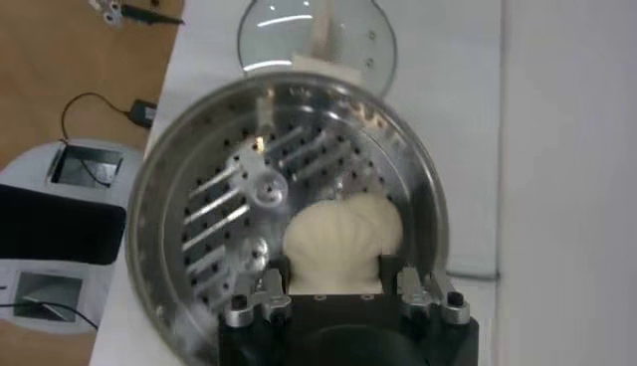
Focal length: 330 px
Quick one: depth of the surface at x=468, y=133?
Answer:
569 mm
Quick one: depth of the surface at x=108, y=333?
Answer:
463 mm
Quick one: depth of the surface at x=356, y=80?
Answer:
359 mm
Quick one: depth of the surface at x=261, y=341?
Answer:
132 mm
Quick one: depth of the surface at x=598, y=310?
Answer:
391 mm
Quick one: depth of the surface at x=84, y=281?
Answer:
942 mm
